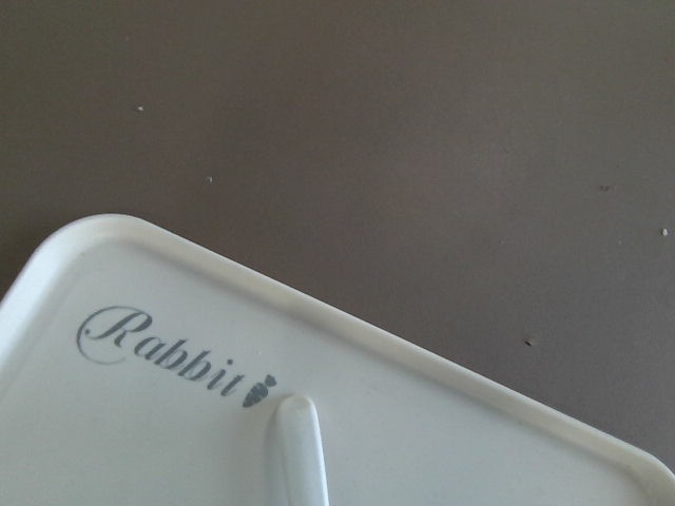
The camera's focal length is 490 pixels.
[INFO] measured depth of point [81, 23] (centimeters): 25.7
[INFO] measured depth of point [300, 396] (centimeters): 21.4
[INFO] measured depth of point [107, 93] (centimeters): 24.7
